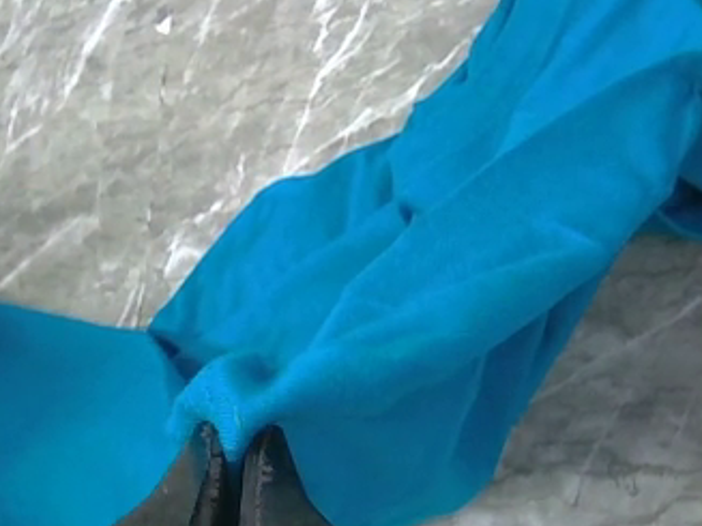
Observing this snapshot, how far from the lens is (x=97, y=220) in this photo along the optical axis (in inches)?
17.42

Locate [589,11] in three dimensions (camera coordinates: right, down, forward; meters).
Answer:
(0.076, -0.080, 0.287)

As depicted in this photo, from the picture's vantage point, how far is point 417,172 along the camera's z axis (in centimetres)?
32.0

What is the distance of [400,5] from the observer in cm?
39.4

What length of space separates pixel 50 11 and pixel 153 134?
0.120m

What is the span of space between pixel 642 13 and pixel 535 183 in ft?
0.282

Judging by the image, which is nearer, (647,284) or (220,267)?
(647,284)

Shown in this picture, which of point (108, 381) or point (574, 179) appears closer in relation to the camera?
point (574, 179)

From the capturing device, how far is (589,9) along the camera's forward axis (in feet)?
0.946

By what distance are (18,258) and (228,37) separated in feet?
0.555

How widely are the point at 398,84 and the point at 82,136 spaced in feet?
0.602

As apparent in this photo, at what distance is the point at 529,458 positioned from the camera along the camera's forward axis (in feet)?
1.070

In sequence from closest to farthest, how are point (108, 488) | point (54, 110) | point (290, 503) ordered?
point (290, 503), point (108, 488), point (54, 110)

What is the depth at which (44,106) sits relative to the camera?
0.478 meters

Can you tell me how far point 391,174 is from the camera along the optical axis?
347 mm

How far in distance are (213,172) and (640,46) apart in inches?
8.41

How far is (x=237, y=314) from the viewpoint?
1.212 ft

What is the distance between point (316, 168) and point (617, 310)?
0.482 feet

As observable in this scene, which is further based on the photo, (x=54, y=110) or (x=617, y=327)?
(x=54, y=110)

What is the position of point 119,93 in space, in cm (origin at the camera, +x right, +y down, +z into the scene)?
(-12.6, -9.1, 45.5)

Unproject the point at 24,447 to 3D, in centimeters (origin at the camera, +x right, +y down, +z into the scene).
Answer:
(-16.1, 9.1, 39.8)

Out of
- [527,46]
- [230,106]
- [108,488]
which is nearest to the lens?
[527,46]

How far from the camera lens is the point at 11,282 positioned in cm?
46.0
